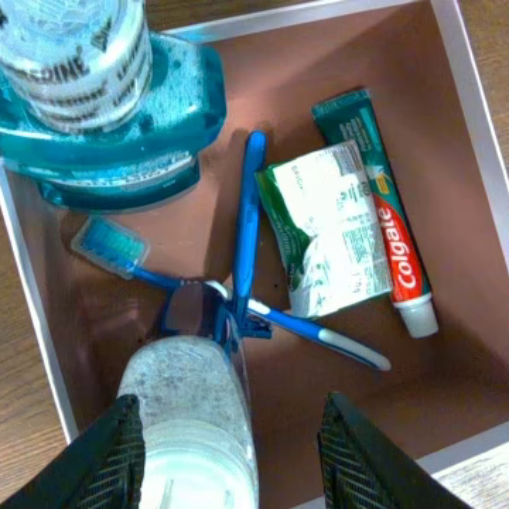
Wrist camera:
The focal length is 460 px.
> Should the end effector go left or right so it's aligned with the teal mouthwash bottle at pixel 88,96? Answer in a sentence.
For alignment with the teal mouthwash bottle at pixel 88,96, the direction of travel is left.
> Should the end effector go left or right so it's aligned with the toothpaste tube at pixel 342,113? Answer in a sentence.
For alignment with the toothpaste tube at pixel 342,113, the direction of travel is right.
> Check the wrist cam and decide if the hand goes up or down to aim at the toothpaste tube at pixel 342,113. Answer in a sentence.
Judging by the wrist camera, the tool tip reaches alignment with the toothpaste tube at pixel 342,113 by moving up.
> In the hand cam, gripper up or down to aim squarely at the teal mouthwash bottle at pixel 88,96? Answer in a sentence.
In my own camera frame, to point at the teal mouthwash bottle at pixel 88,96 I have to go up.
